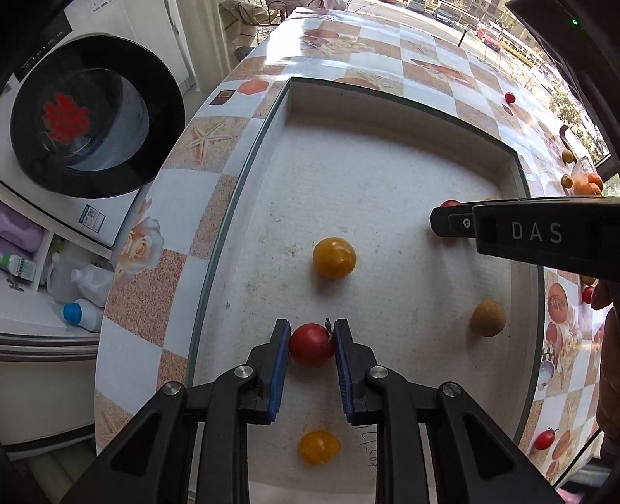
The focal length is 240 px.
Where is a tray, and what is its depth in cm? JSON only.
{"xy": [353, 163], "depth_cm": 15.7}
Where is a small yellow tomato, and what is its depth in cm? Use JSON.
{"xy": [319, 447], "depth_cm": 9.5}
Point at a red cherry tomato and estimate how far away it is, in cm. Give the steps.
Position in the image: (310, 345)
Edges: (293, 359), (328, 332)
Apparent span = √((328 − 293)² + (359 − 332)²) = 44 px
Real span ≈ 2.1 cm
Depth = focal length × real span / apparent span = 240 × 2.1 / 44 = 11.5 cm
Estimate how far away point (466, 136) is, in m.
0.149
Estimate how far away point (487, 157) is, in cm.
15.7
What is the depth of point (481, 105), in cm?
20.0
